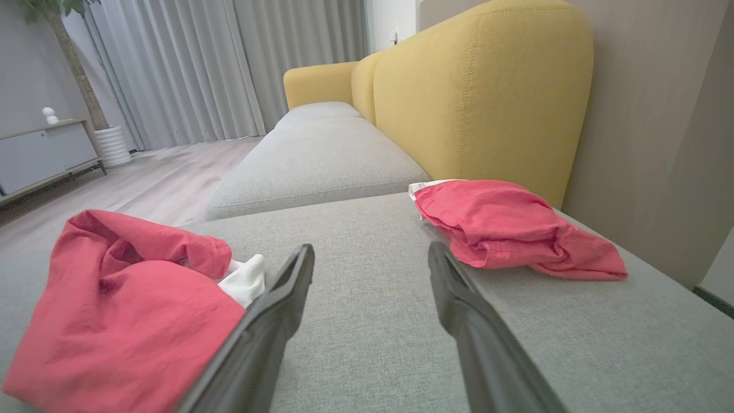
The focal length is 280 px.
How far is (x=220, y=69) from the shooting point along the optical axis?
3.09 m

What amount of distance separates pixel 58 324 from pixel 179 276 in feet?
0.26

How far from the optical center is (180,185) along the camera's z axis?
192.2 centimetres

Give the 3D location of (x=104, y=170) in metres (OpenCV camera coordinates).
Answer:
(-2.367, -0.532, 2.456)

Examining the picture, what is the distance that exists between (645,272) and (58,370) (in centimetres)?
48.1

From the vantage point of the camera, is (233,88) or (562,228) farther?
(233,88)

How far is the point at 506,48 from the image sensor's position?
51.2cm

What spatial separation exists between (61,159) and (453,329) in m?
3.09

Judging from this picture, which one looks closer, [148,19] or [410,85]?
[410,85]

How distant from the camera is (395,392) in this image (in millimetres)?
185

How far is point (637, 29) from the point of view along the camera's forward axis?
0.47 meters

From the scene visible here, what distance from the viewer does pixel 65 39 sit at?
7.374 feet

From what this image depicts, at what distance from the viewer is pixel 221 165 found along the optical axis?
232.0 cm

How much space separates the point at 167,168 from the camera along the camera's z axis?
239.0 cm

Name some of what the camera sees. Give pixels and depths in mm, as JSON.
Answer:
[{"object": "yellow backrest", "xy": [476, 97], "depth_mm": 549}, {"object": "garment", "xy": [127, 310], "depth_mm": 209}]

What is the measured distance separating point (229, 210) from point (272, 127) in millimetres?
3189

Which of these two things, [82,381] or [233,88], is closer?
[82,381]

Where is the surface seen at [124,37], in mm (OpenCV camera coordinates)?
(-2574, -2034, 2845)
